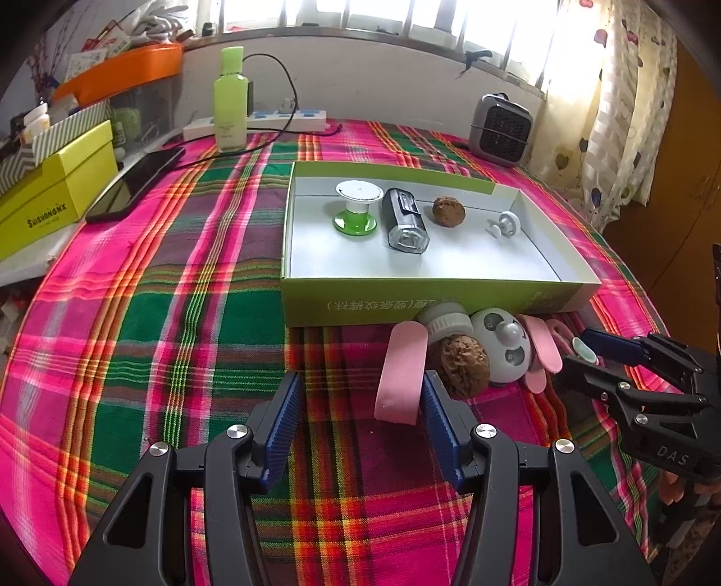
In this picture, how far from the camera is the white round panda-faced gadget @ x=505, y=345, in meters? 0.135 meters
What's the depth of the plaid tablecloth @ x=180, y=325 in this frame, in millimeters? 137 millimeters
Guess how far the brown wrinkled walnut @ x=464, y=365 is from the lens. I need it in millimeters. 117 millimeters
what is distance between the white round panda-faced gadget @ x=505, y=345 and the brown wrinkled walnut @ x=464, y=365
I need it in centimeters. 3.6 centimeters
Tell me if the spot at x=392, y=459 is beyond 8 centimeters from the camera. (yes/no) yes
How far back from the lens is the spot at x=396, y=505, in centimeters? 9.5 centimeters
